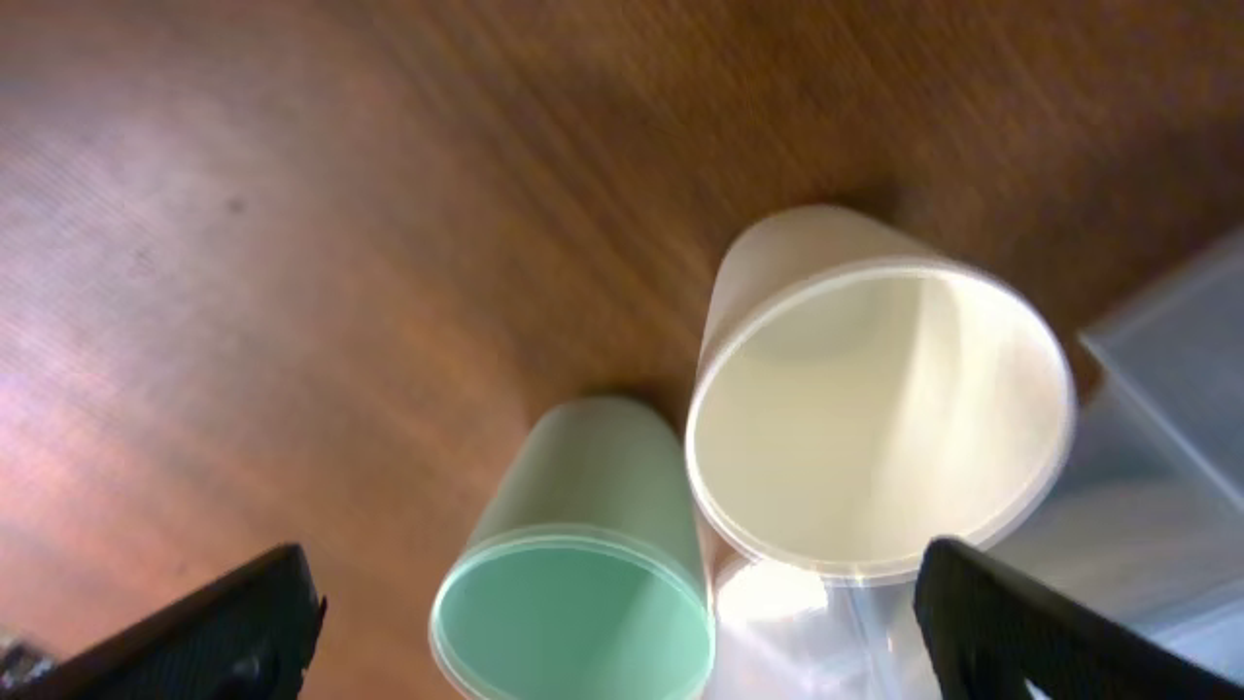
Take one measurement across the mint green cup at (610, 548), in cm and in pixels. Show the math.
Actual span ≈ 6.2 cm
Edge pixels: (463, 548), (700, 548)
Span in the image = 700 - 463 = 237 px
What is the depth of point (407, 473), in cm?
25.5
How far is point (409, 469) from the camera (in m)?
0.254
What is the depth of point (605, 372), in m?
0.224
